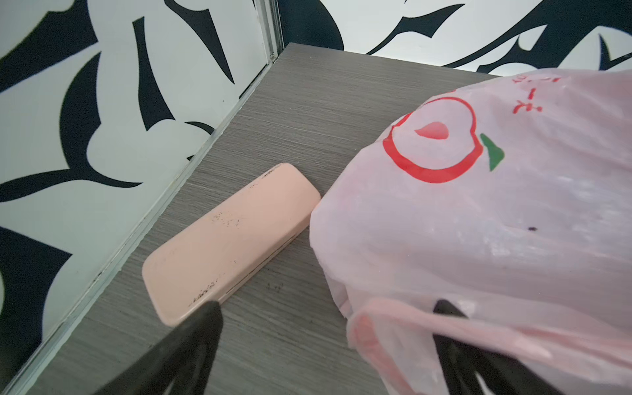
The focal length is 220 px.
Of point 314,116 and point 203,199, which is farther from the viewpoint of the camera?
point 314,116

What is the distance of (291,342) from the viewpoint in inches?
7.32

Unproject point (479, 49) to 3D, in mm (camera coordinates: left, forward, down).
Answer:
(-281, 401, -236)

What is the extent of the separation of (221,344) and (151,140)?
0.257 metres

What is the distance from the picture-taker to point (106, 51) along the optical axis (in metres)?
0.229

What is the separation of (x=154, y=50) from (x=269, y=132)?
0.163 metres

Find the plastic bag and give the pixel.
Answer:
[479, 222]

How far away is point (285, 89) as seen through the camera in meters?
0.375

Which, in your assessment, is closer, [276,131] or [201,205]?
[201,205]

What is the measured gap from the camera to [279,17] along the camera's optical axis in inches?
18.12

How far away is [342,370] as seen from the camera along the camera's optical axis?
6.94 inches

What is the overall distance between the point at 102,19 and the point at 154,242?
8.50 inches

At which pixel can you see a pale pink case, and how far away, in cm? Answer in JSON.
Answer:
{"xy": [229, 239], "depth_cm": 20.2}

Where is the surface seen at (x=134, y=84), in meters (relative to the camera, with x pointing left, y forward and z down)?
(0.225, 0.261, -0.115)

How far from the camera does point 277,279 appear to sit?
0.213 metres

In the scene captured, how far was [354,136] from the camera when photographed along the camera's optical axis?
1.034ft

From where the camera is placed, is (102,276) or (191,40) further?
(191,40)

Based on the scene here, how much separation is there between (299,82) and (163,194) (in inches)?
10.70

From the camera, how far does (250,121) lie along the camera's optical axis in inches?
13.10
